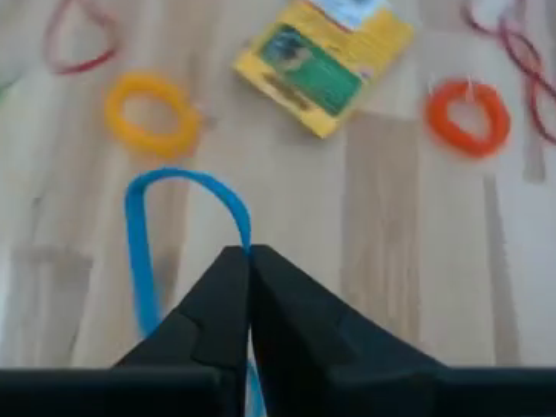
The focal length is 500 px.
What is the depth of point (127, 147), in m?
0.275
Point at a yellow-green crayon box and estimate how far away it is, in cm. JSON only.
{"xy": [336, 39], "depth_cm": 30.6}
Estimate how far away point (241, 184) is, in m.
0.278
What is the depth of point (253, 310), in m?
0.089
